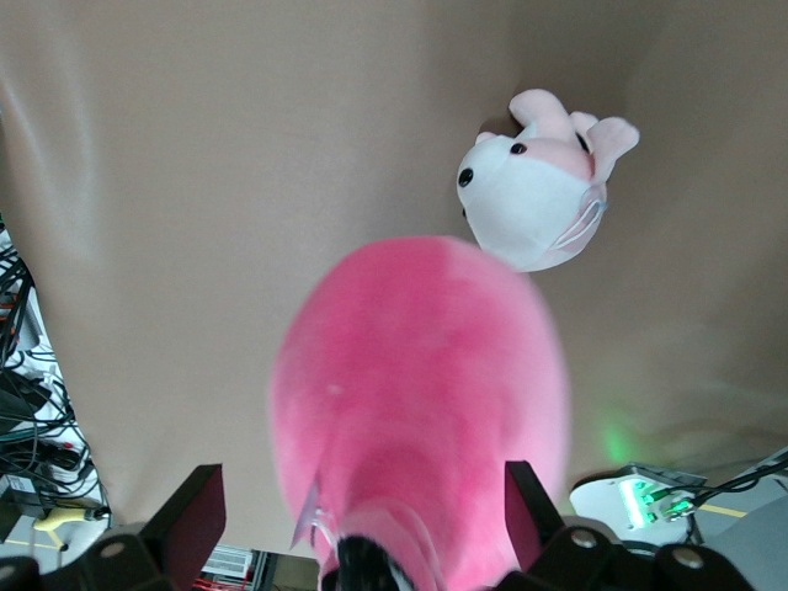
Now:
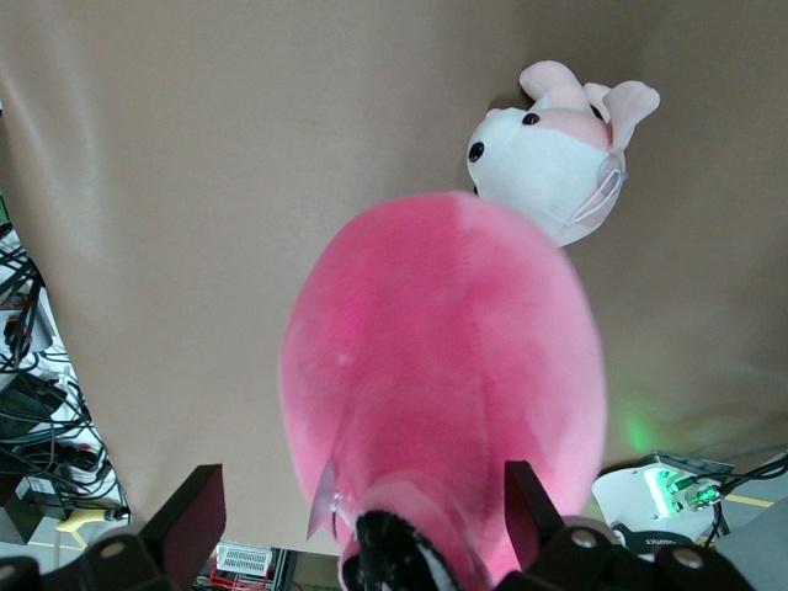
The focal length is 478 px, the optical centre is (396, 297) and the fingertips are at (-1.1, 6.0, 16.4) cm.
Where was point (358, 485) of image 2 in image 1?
[339, 505]
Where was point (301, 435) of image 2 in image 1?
[288, 452]
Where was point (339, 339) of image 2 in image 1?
[330, 370]
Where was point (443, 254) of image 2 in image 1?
[431, 301]
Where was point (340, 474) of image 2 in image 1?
[323, 493]
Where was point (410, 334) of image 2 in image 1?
[396, 373]
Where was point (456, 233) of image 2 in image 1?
[444, 282]
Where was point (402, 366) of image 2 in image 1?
[386, 401]
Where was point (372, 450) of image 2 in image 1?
[354, 475]
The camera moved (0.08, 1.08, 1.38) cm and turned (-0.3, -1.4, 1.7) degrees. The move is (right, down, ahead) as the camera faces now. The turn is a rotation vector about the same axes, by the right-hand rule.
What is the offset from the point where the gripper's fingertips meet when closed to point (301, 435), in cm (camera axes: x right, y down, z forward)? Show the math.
Same point in image 1: (288, 452)
Lens distortion: small
With the camera's turn undone = (288, 452) rotated by (0.3, 1.4, -1.7) degrees = (305, 451)
Shift in y = 451 − 435 = 16 px
Pixels from centre = 451 − 297 = 154 px
Depth = (focal length × move down − pixels from centre × move ahead) / shift = (478 × 1.08 − 154 × 1.38) / 16 = (516.24 − 212.52) / 16 = 303.72 / 16 = 19.0 cm
Right of the camera = (x − centre x) × depth / focal length = (301 − 396) × 19.0 / 478 = -3.8 cm
Down from the camera = (y − centre y) × depth / focal length = (435 − 297) × 19.0 / 478 = 5.5 cm
From the fingertips = (right, down, depth) − fingertips = (-3.8, 5.5, 19.0) − (-1.1, 6.0, 16.4) = (-2.7, -0.5, 2.6) cm
Between the fingers? no
